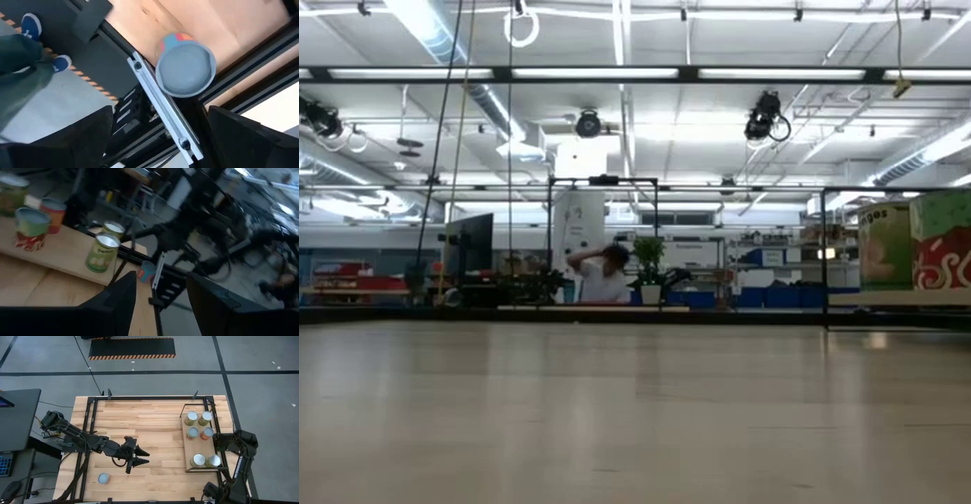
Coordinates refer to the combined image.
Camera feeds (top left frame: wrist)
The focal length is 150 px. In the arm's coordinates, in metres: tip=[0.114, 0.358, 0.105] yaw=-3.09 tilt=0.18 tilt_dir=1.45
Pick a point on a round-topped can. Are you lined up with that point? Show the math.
Round-topped can: at (185, 67)
Spot straight below the gripper: (160, 71)
Error right in the picture ≈ 0.027 m
Error up in the picture ≈ 0.005 m
Picture right, in the arm's axes = (cos(yaw), sin(yaw)) = (cos(-3.09), sin(-3.09)) = (-0.999, -0.052)
Picture up, in the arm's axes = (-sin(yaw), cos(yaw)) = (0.052, -0.999)
Move = error right × picture right + error up × picture up = 0.027 × (-0.999, -0.052) + 0.005 × (0.052, -0.999) = (-0.027, -0.006) m
Goal = tip + move = (0.114, 0.358) + (-0.027, -0.006) = (0.087, 0.352) m
Length of the move = √((-0.027)² + (-0.006)²) = 0.028 m
Lined up (within 0.02 m)? 0.028 ≥ 0.02, so no
